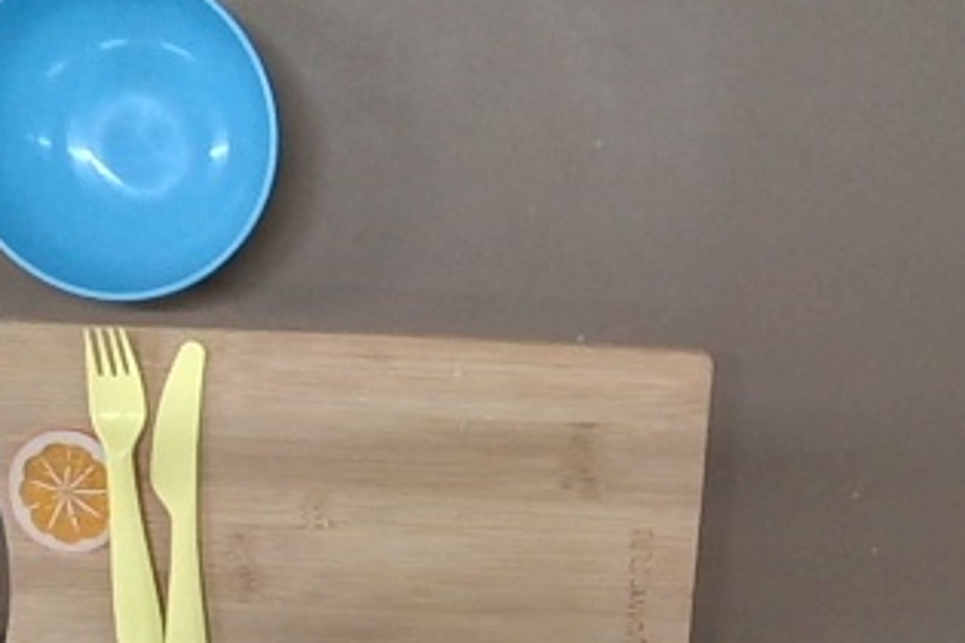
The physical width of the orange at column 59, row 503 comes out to 4.5 centimeters.
